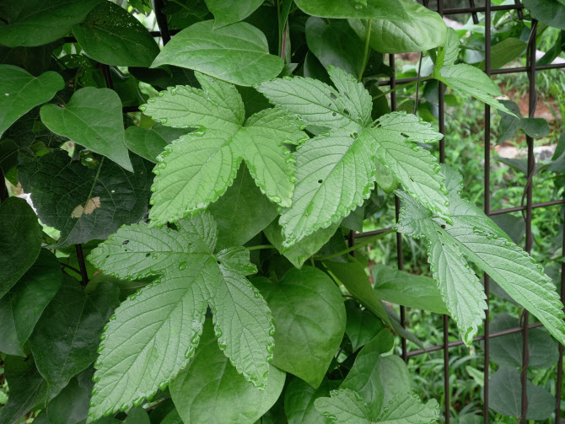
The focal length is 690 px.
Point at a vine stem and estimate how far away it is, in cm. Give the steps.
Position in the image: (355, 246)
Opposite edges: (316, 260), (394, 230)
Apparent size = sqrt((394 - 316)^2 + (260 - 230)^2) = 84 px
Real size: about 6.1 cm
Distance from the camera = focal length * real size / apparent size = 690 * 6.1 / 84 = 50.1 cm
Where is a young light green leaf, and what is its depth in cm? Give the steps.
Position in the image: (220, 149)
Opposite edges: (158, 164), (303, 132)
Apparent size = sqrt((303 - 158)^2 + (164 - 132)^2) = 148 px
Real size: about 8.1 cm
Distance from the camera = focal length * real size / apparent size = 690 * 8.1 / 148 = 37.8 cm
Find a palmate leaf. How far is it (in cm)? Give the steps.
Position in the image: (350, 153)
Opposite edges: (257, 88), (448, 202)
Apparent size = sqrt((448 - 257)^2 + (202 - 88)^2) = 222 px
Real size: about 12.5 cm
Distance from the camera = focal length * real size / apparent size = 690 * 12.5 / 222 = 38.9 cm
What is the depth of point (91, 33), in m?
0.443
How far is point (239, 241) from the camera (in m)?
0.430
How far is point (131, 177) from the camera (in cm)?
46.3
